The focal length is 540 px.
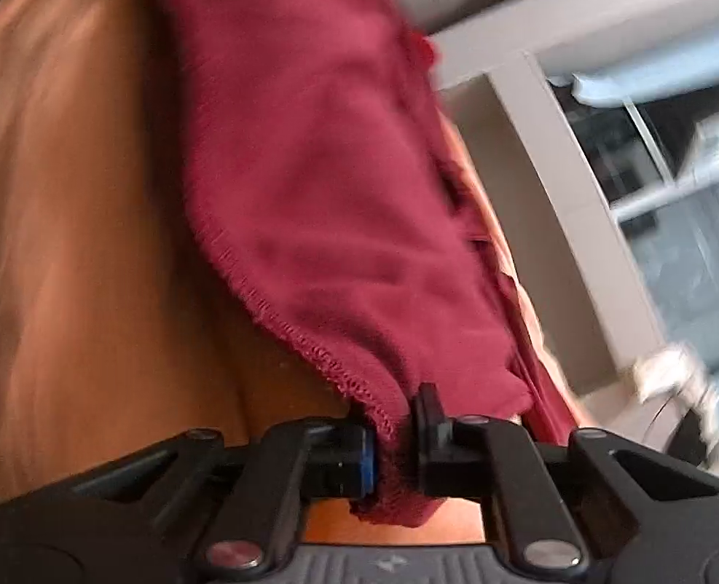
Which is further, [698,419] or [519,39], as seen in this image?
[519,39]

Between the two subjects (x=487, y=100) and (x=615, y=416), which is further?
(x=487, y=100)

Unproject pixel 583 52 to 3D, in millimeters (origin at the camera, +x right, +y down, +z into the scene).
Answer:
(962, -1040, 2044)

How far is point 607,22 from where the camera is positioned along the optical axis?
1870mm

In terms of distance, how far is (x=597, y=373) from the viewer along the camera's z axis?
7.322 feet

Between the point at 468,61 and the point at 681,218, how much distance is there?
1.416 meters

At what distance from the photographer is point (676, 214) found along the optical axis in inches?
96.42

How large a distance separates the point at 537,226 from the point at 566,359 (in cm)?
62.3

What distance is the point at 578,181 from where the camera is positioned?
1869 millimetres

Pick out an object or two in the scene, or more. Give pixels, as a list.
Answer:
- red garment [299, 141]

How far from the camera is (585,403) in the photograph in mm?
1793

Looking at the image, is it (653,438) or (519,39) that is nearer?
(653,438)

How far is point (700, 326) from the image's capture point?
2.398 m

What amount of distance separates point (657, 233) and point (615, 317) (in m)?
1.005

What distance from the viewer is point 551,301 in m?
2.334

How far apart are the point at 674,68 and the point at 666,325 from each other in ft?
4.267

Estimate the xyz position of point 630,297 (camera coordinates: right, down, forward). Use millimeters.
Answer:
(969, 26, 1773)

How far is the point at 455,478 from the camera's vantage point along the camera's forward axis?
96mm
